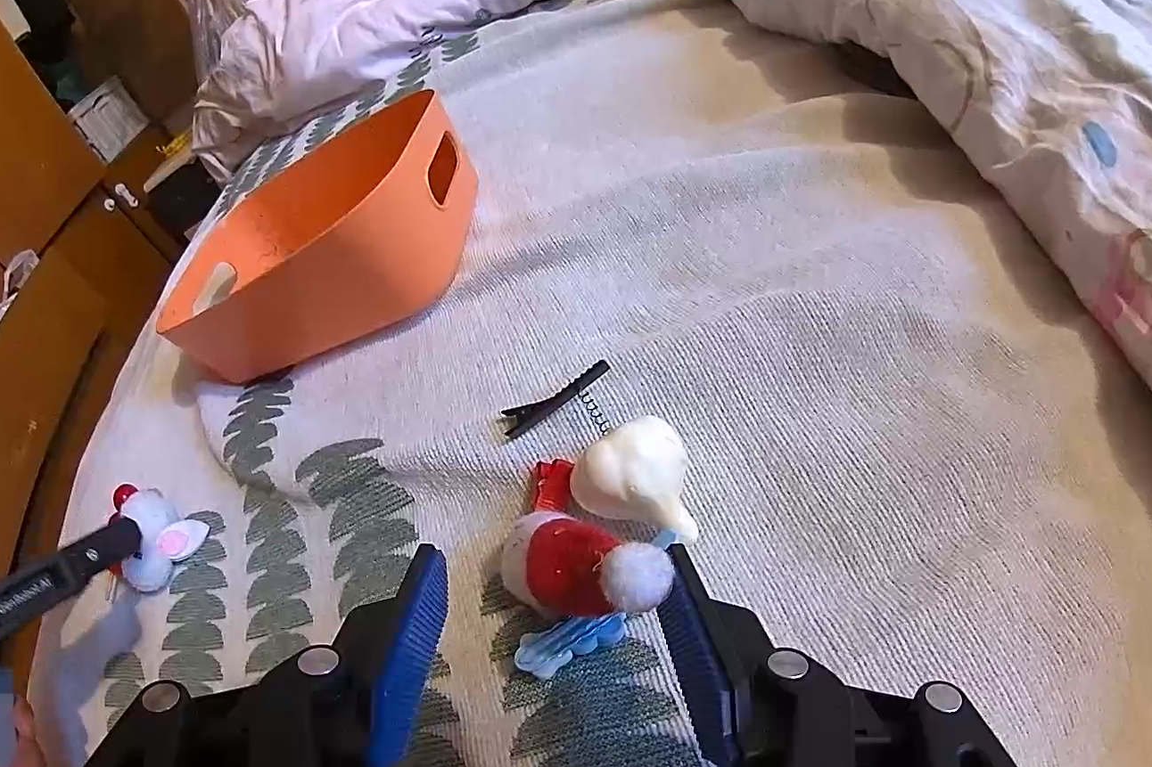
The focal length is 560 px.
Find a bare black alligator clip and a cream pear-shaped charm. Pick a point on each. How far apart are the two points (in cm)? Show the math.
Bare black alligator clip: pixel (556, 402), depth: about 17.7 cm
Cream pear-shaped charm: pixel (632, 473), depth: about 14.5 cm
Difference across the image: about 2.8 cm
Depth difference = 17.7 - 14.5 = 3.2 cm
Total distance = sqrt(difference across the image^2 + depth difference^2) = sqrt(2.8^2 + 3.2^2) = 4.3 cm
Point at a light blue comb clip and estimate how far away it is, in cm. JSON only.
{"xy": [570, 638], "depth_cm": 13.8}
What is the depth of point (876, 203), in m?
0.20
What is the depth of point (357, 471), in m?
0.20
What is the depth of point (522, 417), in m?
0.18
